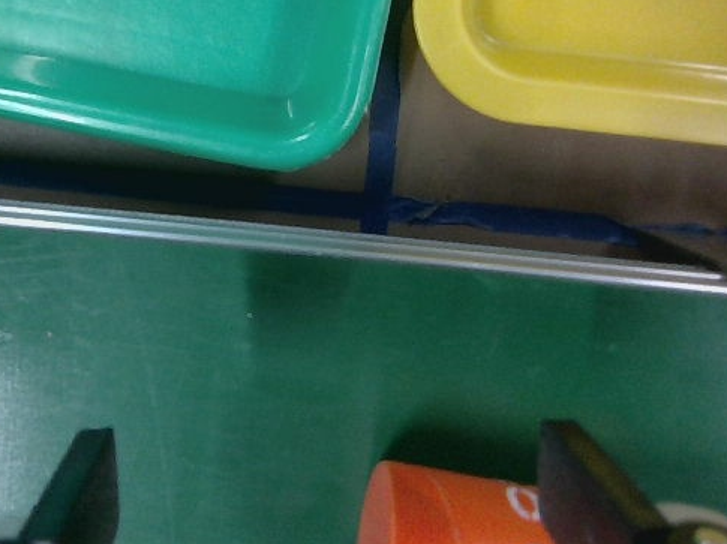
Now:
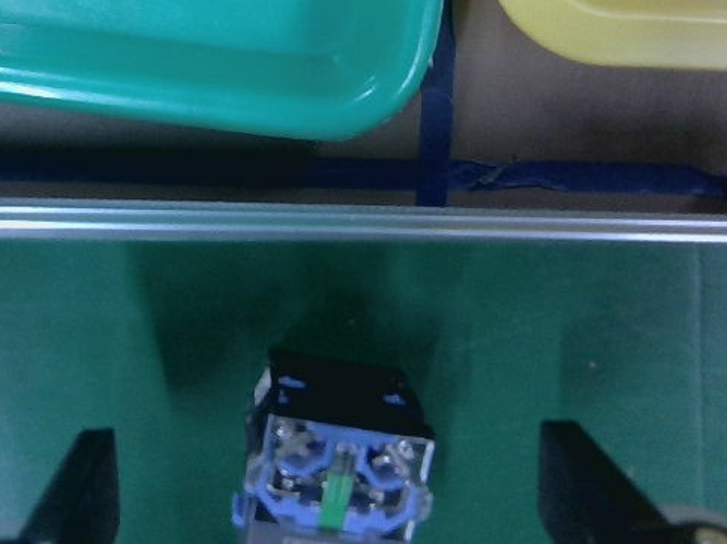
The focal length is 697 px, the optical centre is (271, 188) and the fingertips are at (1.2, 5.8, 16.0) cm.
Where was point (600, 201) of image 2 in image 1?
[523, 241]
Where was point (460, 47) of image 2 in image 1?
[405, 98]
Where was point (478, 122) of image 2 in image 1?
[418, 164]
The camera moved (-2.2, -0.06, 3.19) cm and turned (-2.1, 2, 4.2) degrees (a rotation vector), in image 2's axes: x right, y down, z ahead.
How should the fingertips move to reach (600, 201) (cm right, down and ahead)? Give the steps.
Match in image 1: (523, 241)
Lens distortion: small
Corrected for the turn = (523, 241) rotated by (2.1, -2, -4.2) degrees = (498, 197)
Disparity in x = 498 - 600 = -102 px
Pixels from centre = 498 - 271 = 227 px
Depth = (focal length · move right - pixels from centre · move ahead) / disparity = (697 · (-2.2) - 227 · 3.19) / (-102) = (-1533.4 - 724.13) / (-102) = -2257.53 / (-102) = 22.1 cm
Right of the camera = (x - centre x) · depth / focal length = (600 - 271) · 22.1 / 697 = 10.4 cm
Down from the camera = (y - centre y) · depth / focal length = (201 - 188) · 22.1 / 697 = 0.4 cm
From the fingertips = (right, down, depth) - fingertips = (10.4, 0.4, 22.1) - (1.2, 5.8, 16.0) = (9.2, -5.4, 6.1) cm
Between the fingers? no
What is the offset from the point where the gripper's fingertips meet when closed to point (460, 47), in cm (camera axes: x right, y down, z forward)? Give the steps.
Match in image 1: (405, 98)
Lens distortion: small
Corrected for the turn = (405, 98) rotated by (2.1, -2, -4.2) degrees = (373, 64)
Disparity in x = 373 - 460 = -87 px
Pixels from centre = 373 - 271 = 102 px
Depth = (focal length · move right - pixels from centre · move ahead) / disparity = (697 · (-2.2) - 102 · 3.19) / (-87) = (-1533.4 - 325.38) / (-87) = -1858.78 / (-87) = 21.4 cm
Right of the camera = (x - centre x) · depth / focal length = (460 - 271) · 21.4 / 697 = 5.8 cm
Down from the camera = (y - centre y) · depth / focal length = (47 - 188) · 21.4 / 697 = -4.3 cm
From the fingertips = (right, down, depth) - fingertips = (5.8, -4.3, 21.4) - (1.2, 5.8, 16.0) = (4.6, -10.1, 5.4) cm
Between the fingers? no
